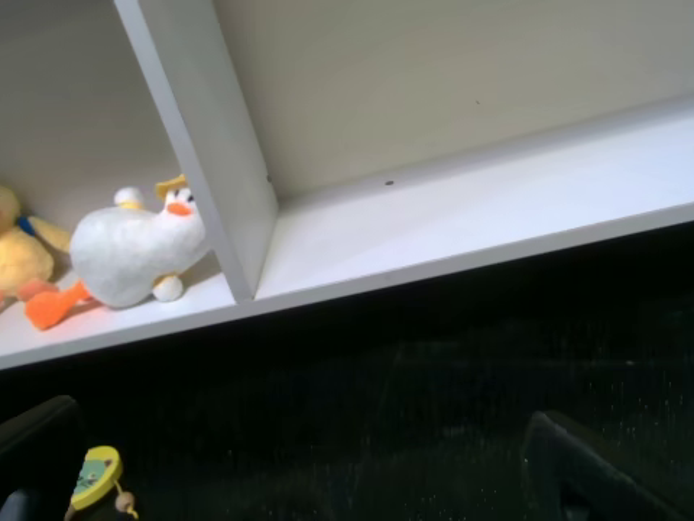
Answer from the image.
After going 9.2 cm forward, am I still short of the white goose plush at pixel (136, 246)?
yes
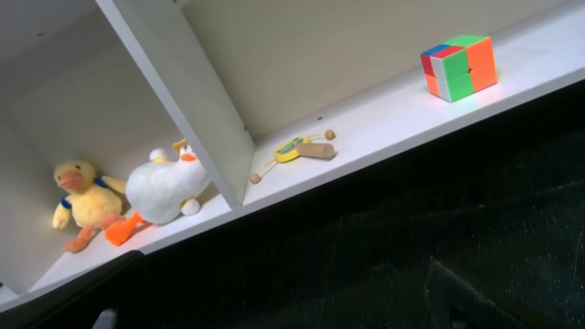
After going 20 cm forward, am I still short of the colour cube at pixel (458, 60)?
yes
